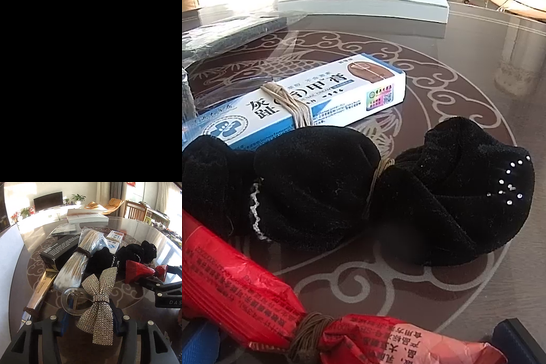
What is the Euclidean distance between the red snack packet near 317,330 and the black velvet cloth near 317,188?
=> Roughly 5.2 cm in a straight line.
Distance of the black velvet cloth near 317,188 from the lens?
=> 12.0 cm or so.
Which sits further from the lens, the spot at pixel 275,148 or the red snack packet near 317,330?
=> The spot at pixel 275,148 is farther.
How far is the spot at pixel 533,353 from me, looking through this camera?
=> Looks like 7.8 cm.
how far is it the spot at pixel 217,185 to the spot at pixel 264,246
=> Close to 3.7 cm.
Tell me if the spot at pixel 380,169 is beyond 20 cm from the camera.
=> No.
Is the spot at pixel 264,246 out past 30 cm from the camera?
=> No.
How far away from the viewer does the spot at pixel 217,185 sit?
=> It's 11.0 cm away.
